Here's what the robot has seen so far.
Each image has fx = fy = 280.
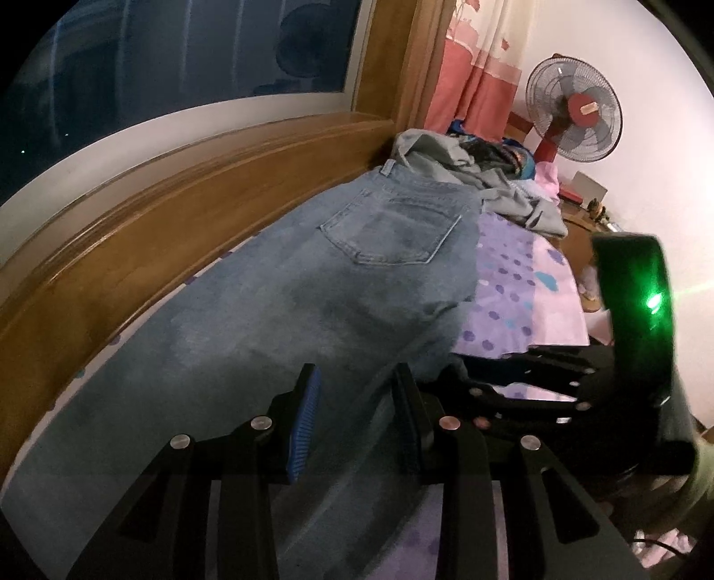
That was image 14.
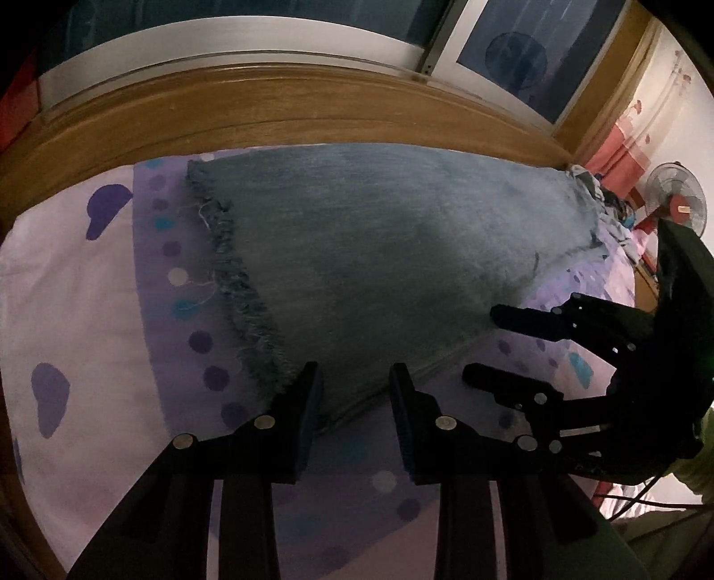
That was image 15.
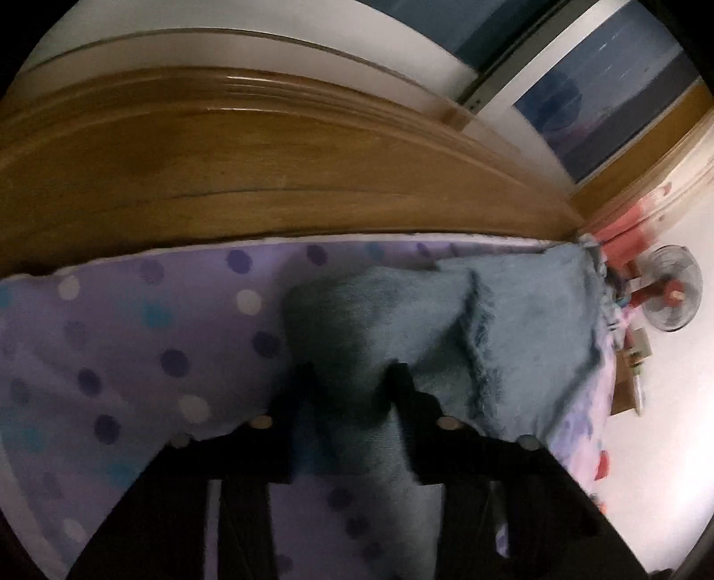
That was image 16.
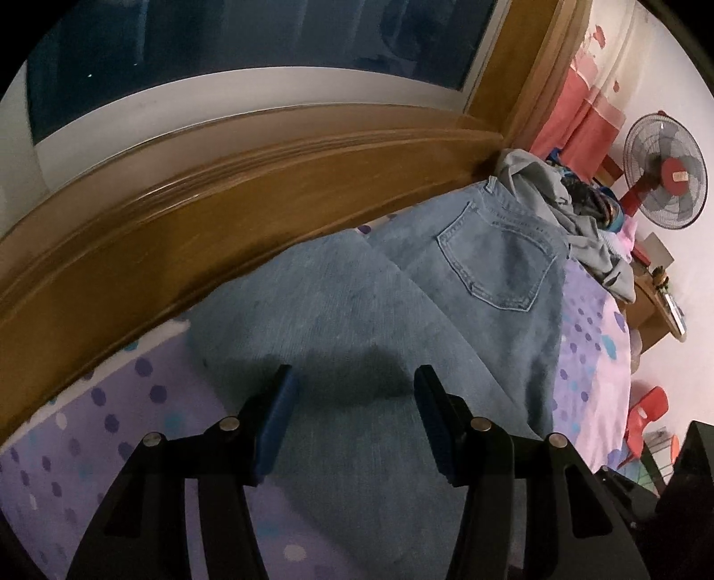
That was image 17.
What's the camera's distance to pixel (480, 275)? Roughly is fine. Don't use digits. two hundred seventeen millimetres
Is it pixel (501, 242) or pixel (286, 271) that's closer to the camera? pixel (286, 271)
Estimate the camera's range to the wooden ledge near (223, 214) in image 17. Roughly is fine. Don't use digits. one hundred fifty-one millimetres
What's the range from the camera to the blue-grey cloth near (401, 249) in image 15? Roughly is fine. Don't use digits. one hundred eighty-one millimetres
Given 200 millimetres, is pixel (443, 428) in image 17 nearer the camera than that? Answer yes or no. yes
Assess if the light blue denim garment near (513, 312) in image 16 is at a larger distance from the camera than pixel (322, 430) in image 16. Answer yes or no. yes
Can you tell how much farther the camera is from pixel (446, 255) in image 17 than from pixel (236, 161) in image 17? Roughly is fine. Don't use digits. seventy-nine millimetres
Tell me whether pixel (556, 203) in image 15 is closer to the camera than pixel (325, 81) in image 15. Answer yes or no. no
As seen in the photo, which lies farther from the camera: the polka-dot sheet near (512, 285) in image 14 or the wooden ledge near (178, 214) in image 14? the polka-dot sheet
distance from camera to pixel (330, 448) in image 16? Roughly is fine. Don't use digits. one hundred eight millimetres
